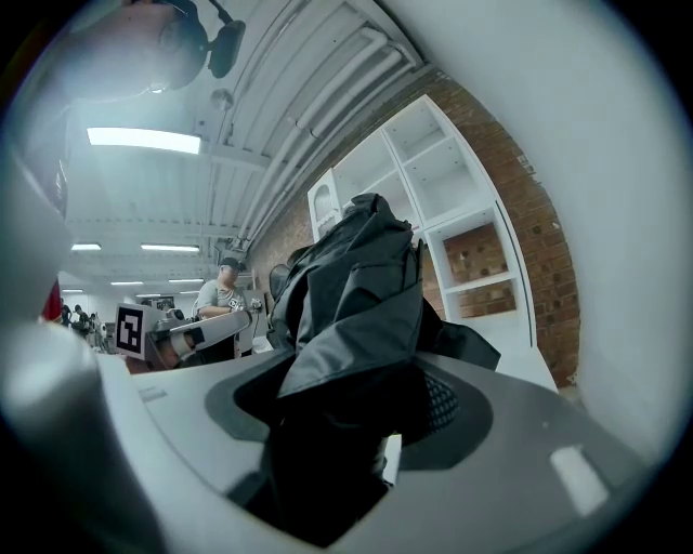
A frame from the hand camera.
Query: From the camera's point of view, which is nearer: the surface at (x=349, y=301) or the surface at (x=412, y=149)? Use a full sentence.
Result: From the camera's viewpoint, the closer of the surface at (x=349, y=301) and the surface at (x=412, y=149) is the surface at (x=349, y=301).
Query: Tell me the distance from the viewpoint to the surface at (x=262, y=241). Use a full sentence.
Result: The distance between the lens and the surface at (x=262, y=241) is 10.0 feet.
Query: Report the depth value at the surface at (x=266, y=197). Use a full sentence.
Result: The distance between the lens and the surface at (x=266, y=197) is 6.8 feet.
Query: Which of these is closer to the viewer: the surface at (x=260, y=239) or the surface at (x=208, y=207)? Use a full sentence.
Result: In this photo, of the surface at (x=260, y=239) and the surface at (x=208, y=207), the one closer to the camera is the surface at (x=208, y=207).
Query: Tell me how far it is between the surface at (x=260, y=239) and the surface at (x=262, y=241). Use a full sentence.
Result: In the real scene, the surface at (x=260, y=239) and the surface at (x=262, y=241) are separated by 0.6 feet, point to point.
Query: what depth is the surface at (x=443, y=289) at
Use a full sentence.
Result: From where the picture was taken, the surface at (x=443, y=289) is about 1.9 feet away.
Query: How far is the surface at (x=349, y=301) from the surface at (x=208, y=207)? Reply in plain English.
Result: Straight-line distance, the surface at (x=349, y=301) to the surface at (x=208, y=207): 11.4 feet.
